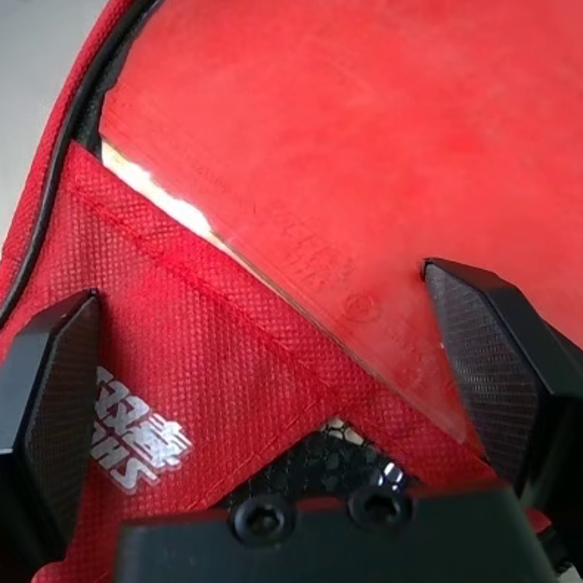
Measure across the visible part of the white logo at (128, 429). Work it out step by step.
Physical span ≈ 1.7 cm
Edge pixels: (102, 466), (147, 404)
Span in pixels = sqrt((147 - 102)^2 + (466 - 404)^2) = 77 px
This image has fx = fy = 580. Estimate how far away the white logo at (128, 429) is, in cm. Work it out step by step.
Depth = focal length * physical span / span in pixels = 580 * 1.7 / 77 = 12.8 cm
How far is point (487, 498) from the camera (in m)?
0.07
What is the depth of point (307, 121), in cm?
16.6
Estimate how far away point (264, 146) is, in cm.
16.3
